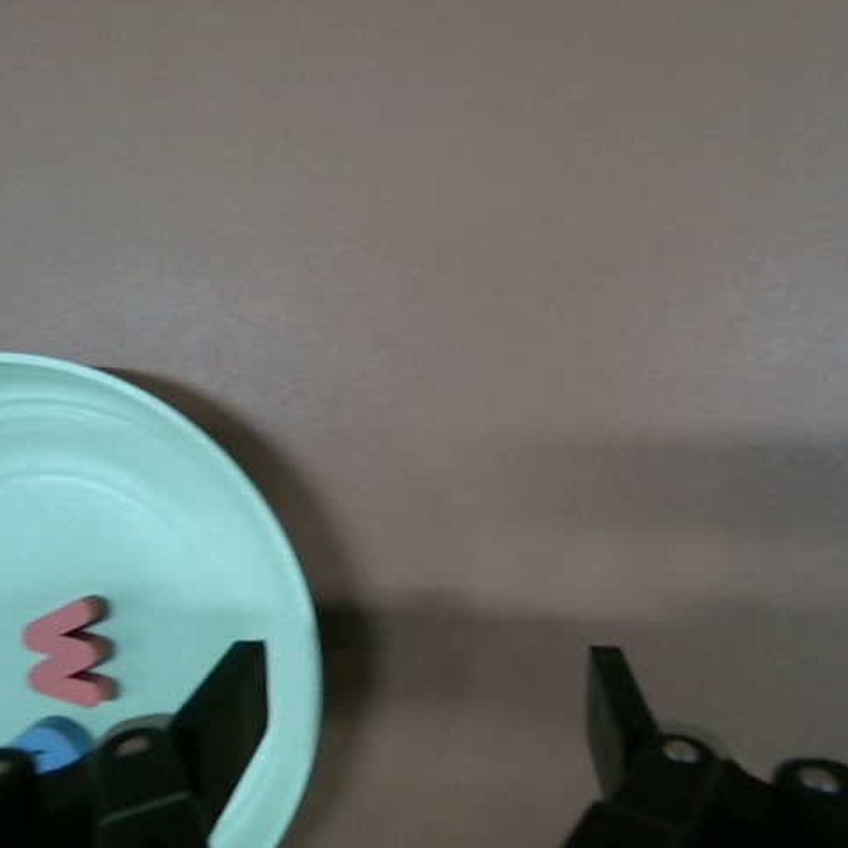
Relative to where the gripper currently aims, the green plate at (59, 486) lies 13 centimetres to the left and 4 centimetres up.
In this image, the depth of the green plate at (59, 486) is roughly 23 centimetres.
